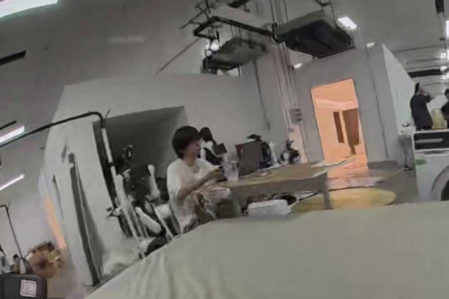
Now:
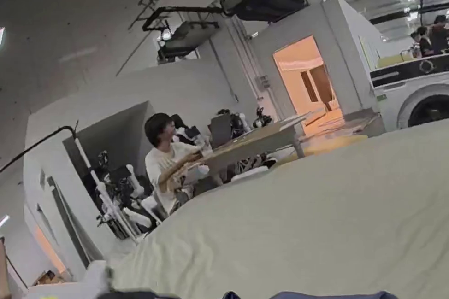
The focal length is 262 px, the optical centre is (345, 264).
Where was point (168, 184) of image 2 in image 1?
[187, 199]
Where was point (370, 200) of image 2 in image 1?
[416, 295]
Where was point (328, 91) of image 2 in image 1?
[356, 135]
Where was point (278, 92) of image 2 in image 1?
[309, 127]
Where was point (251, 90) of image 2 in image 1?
[283, 119]
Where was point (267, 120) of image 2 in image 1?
[294, 154]
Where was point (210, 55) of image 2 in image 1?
[251, 76]
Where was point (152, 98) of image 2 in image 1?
[188, 104]
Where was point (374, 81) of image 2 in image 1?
[416, 143]
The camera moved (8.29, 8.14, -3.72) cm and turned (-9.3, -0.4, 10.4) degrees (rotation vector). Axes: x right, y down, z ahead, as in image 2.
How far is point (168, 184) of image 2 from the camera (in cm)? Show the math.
In image 1: (187, 199)
Lens distortion: too large to triangulate
Depth by eye: about 156.9 cm
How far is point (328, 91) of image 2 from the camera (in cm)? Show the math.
In image 1: (356, 135)
Lens distortion: too large to triangulate
Depth by eye: about 548.9 cm
